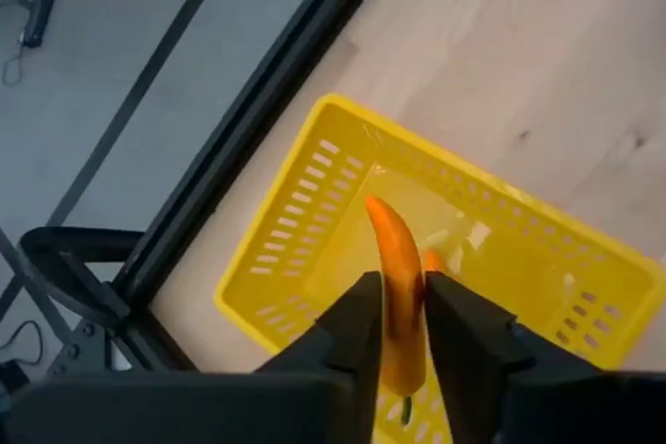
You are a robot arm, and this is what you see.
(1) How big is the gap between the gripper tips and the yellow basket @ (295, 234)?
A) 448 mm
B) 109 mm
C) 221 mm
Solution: B
